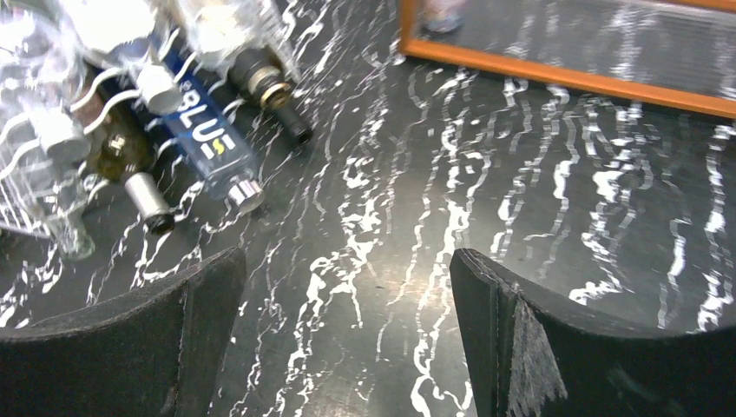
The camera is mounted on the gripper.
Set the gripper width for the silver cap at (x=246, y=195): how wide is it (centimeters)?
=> It measures about 3.4cm.
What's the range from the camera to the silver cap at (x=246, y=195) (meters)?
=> 0.407m, roughly.
